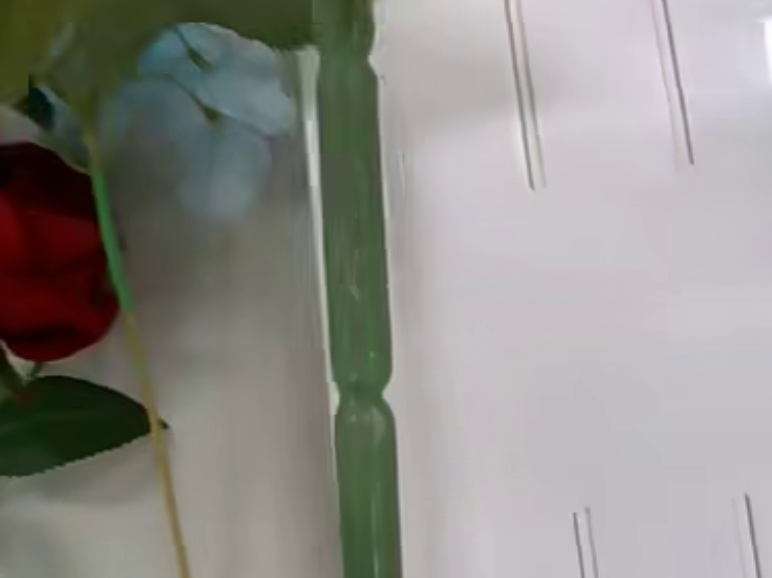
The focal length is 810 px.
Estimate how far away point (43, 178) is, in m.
0.263
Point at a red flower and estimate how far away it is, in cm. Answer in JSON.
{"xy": [21, 250], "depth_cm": 25.1}
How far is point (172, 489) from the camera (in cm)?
28.5
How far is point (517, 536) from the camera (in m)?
0.249
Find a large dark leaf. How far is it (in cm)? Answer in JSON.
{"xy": [52, 421], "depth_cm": 28.0}
